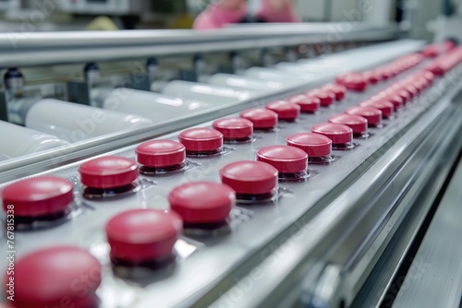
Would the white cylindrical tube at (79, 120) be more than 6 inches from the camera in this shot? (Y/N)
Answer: Y.
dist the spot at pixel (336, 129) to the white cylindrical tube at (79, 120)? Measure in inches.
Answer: approx 5.1 inches
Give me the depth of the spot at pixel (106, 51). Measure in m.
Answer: Its depth is about 0.394 meters.
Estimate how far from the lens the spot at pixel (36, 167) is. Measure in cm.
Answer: Roughly 26.9 centimeters.
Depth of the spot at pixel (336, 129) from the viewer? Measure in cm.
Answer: The spot at pixel (336, 129) sits about 30.9 centimeters away.
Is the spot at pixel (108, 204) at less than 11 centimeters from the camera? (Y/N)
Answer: N.
